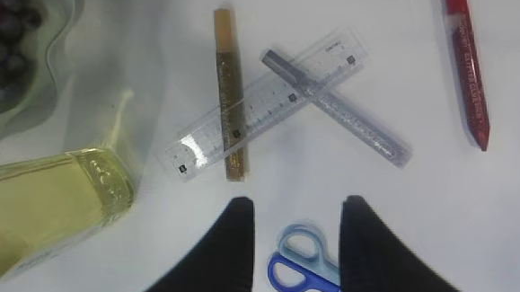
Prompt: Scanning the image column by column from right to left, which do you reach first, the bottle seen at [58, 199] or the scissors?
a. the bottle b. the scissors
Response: b

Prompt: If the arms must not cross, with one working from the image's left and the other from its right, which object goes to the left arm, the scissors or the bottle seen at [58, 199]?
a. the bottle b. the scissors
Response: a

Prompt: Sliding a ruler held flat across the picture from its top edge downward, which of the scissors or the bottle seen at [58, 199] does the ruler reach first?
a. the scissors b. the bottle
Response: b

